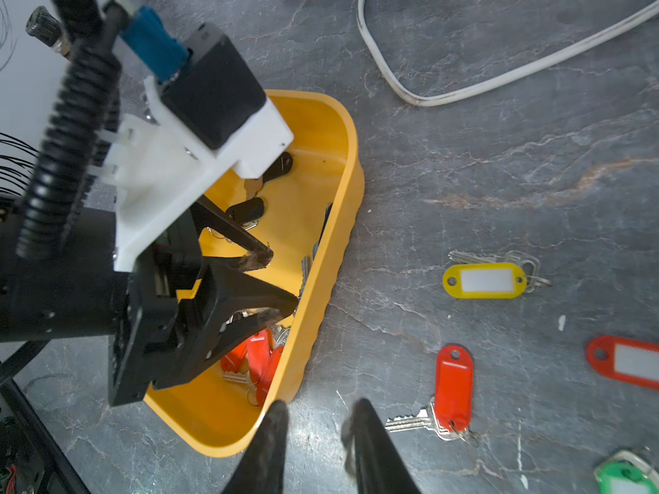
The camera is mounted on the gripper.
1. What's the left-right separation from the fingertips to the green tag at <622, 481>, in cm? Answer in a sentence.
The side offset from the fingertips to the green tag at <622, 481> works out to 15.4 centimetres to the right.
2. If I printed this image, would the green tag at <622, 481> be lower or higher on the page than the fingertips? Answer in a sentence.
The green tag at <622, 481> is lower in the image.
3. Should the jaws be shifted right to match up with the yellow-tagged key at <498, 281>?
yes
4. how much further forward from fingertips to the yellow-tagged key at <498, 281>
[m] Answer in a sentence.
To be level with the yellow-tagged key at <498, 281>, the gripper must still advance 0.094 metres.
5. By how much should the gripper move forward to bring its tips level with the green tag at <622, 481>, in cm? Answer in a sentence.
Along where the gripper points, the separation between its tips and the green tag at <622, 481> is 1.7 centimetres.
